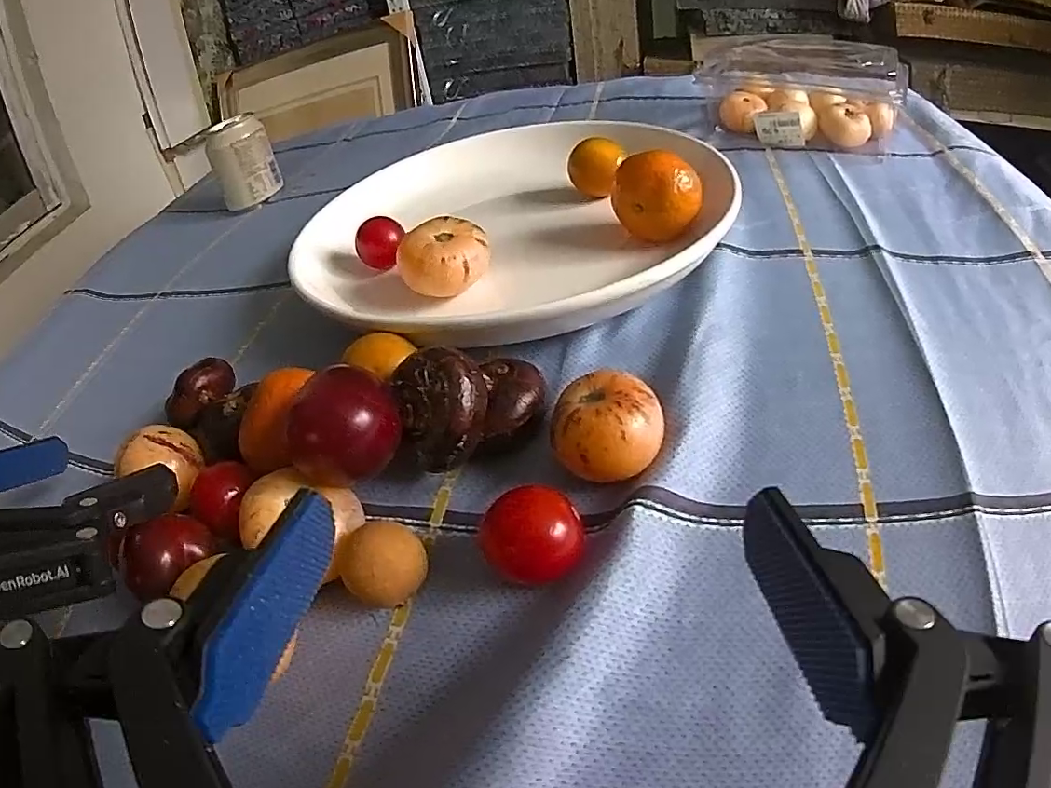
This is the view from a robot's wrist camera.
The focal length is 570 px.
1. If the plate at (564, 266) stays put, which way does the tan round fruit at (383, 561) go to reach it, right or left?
Right.
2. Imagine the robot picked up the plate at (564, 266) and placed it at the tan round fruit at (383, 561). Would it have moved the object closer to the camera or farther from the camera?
Closer.
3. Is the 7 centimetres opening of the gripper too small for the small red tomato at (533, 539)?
Nope.
